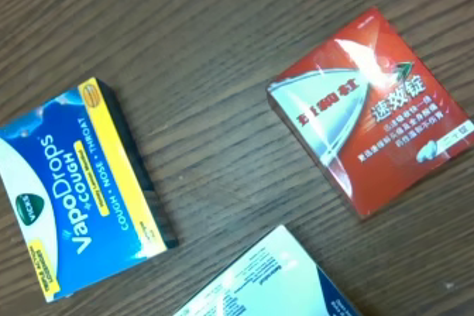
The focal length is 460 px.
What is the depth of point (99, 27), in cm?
30.1
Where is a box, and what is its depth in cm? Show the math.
Location: (72, 171)
Opposite edges: (41, 107), (113, 274)
Size in pixels = sqrt((113 - 41)**2 + (274 - 107)**2) = 182 px
Physical size ~ 11.0 cm
Distance = focal length * physical size / size in pixels = 460 * 11.0 / 182 = 27.8 cm
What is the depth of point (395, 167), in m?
0.232
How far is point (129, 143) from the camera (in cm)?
27.6
